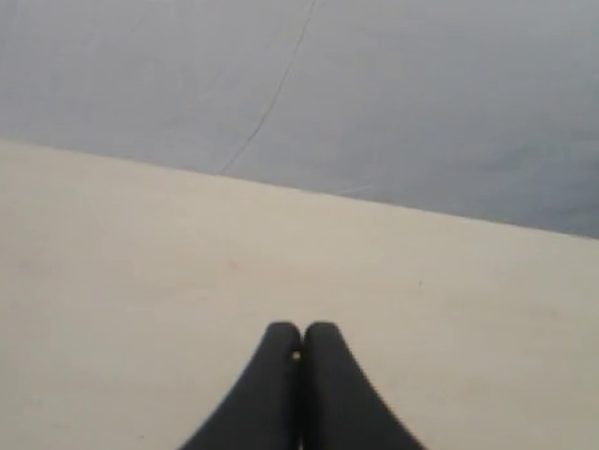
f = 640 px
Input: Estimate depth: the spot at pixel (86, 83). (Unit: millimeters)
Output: Approximately 757 millimetres.
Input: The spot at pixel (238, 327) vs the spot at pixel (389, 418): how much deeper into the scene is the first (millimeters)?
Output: By about 381 millimetres.
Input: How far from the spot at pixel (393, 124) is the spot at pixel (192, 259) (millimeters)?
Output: Straight line: 379 millimetres.
